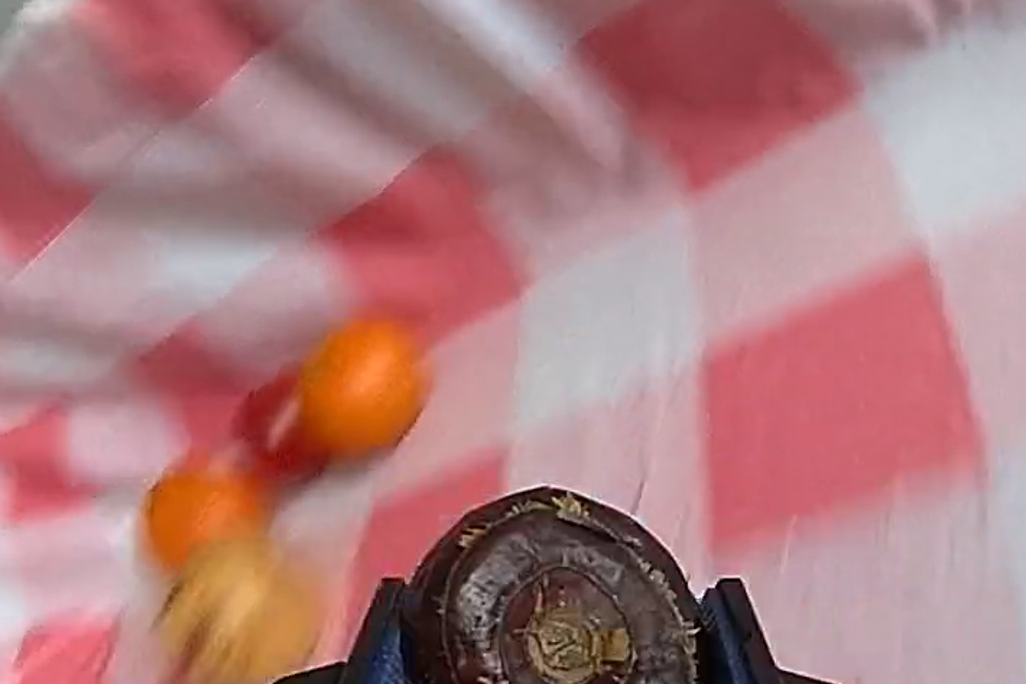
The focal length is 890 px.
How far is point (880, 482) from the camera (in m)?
0.15
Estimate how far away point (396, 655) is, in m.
0.10
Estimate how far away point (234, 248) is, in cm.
28.3
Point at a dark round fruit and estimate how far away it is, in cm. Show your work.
Location: (551, 631)
Opposite edges: (411, 678), (695, 631)
Apparent size = √((695 − 411)² + (678 − 631)²) = 288 px
Real size ≈ 3.5 cm
Distance from the camera = focal length × real size / apparent size = 890 × 3.5 / 288 = 10.8 cm
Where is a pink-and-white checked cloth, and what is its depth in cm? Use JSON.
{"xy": [984, 18], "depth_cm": 18.3}
